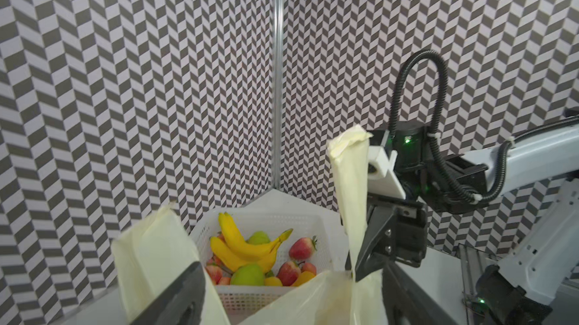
With respect to the fingertips, the green fruit at (248, 275) shows up on the left side of the frame.
Increasing the gripper's distance from the white basket at (244, 299) requires a lateral move to the right.
